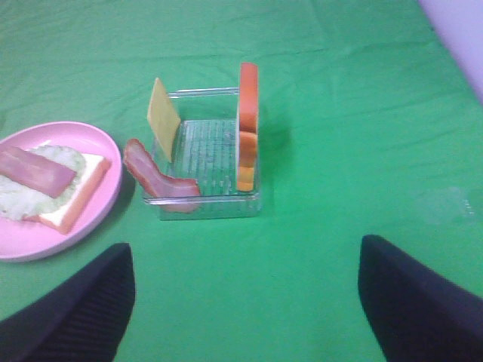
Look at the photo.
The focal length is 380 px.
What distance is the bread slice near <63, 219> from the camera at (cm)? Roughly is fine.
44 centimeters

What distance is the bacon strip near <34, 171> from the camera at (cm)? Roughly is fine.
48 centimeters

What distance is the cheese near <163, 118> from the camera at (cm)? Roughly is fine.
51 centimeters

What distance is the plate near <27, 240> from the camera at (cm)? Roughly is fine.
44 centimeters

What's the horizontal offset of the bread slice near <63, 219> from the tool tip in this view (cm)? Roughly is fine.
20 centimeters to the left

